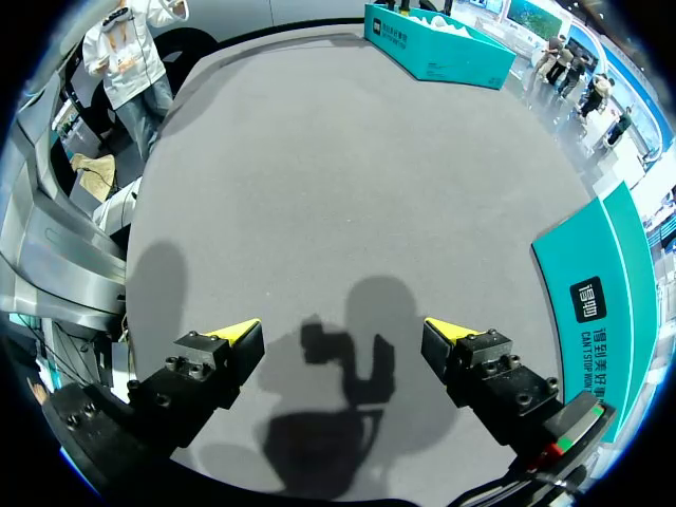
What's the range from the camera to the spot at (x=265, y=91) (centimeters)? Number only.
37.1

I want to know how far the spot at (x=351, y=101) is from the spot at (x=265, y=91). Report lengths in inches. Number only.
7.5

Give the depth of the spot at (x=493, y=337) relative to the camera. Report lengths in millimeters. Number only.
69

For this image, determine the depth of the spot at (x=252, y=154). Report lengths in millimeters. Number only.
299

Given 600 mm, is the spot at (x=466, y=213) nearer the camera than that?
Yes.

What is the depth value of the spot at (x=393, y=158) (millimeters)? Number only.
291

